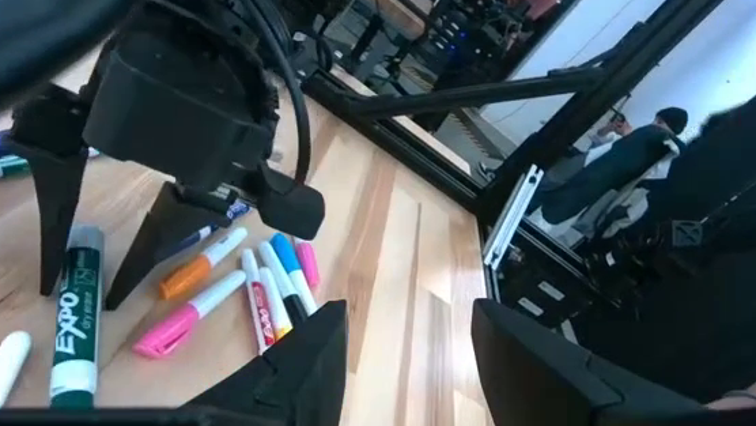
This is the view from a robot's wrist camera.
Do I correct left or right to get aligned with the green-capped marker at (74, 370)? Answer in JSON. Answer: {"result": "left"}
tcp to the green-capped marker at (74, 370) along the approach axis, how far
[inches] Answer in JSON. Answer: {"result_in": 2.4}
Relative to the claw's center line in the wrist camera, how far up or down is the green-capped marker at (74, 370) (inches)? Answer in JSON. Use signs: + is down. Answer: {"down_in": 2.3}
